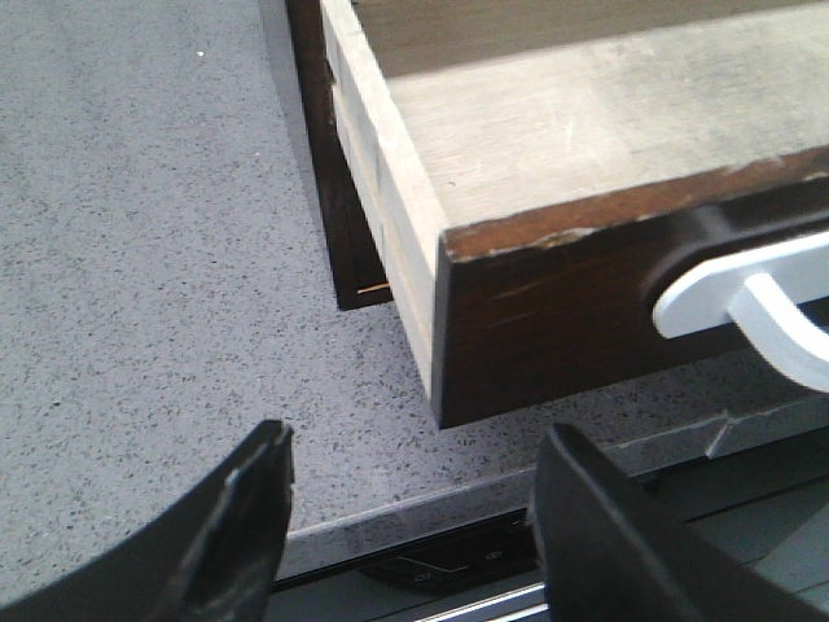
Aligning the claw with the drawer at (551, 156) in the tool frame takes 6cm right and 3cm up.
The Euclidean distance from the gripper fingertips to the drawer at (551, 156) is 18cm.
